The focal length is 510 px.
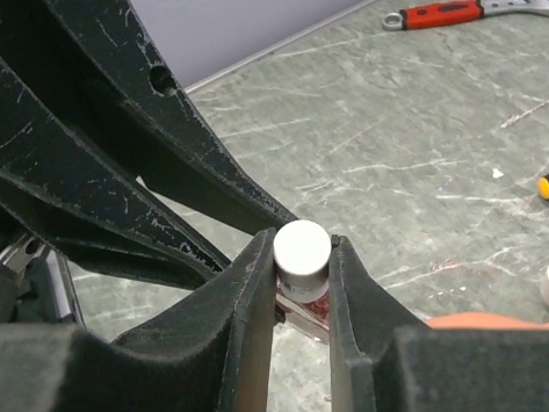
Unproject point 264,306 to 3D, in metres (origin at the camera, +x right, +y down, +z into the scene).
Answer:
(-0.002, 0.021, 0.107)

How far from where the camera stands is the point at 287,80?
651 millimetres

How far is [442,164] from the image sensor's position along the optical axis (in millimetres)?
526

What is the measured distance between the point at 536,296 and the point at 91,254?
39.3 centimetres

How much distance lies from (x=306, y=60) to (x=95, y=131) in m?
0.541

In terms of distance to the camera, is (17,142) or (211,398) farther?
(17,142)

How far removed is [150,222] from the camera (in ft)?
0.484

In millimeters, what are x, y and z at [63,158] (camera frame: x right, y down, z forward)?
(-53, -12, 132)

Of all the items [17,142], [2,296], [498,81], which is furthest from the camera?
[498,81]

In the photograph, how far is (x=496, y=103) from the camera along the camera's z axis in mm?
554

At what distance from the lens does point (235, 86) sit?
0.667 meters

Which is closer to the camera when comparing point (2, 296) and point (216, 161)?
point (216, 161)

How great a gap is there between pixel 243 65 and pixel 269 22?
8.8 centimetres

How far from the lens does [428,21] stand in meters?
0.641

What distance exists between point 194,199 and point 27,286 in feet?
1.389

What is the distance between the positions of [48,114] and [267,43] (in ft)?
2.163

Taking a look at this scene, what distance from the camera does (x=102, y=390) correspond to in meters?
0.041

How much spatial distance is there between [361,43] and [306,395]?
0.452 meters

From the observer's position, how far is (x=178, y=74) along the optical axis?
71.8 cm

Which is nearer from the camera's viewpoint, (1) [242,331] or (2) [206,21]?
(1) [242,331]

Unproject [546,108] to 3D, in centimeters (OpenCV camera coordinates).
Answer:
(30.7, -11.0, 53.6)

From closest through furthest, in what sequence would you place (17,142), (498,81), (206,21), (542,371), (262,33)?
(542,371), (17,142), (498,81), (206,21), (262,33)

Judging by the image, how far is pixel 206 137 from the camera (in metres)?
0.156
